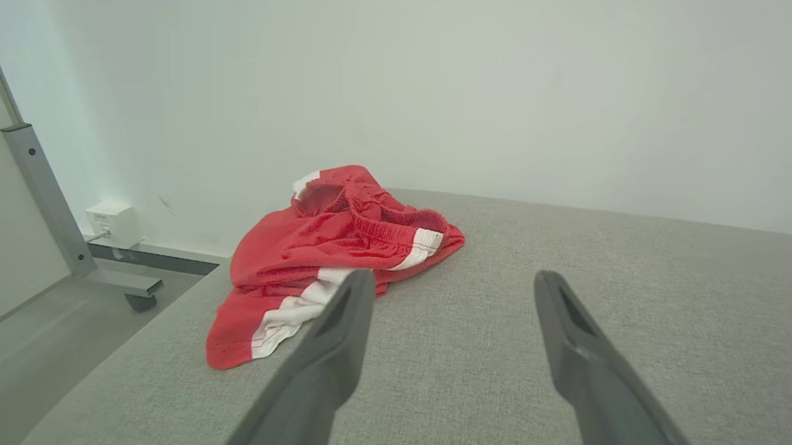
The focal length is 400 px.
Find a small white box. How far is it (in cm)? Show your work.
Location: (111, 217)
Edges: (108, 203), (120, 247)
Size in pixels = √((120 - 108)² + (247 - 203)²) = 46 px
Physical size ≈ 10.1 cm
Depth = focal length · physical size / size in pixels = 400 · 10.1 / 46 = 87.8 cm
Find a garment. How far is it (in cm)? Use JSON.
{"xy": [345, 229], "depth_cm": 35.9}
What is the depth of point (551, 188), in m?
0.66
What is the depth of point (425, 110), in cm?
64.4
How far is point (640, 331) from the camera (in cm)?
28.2
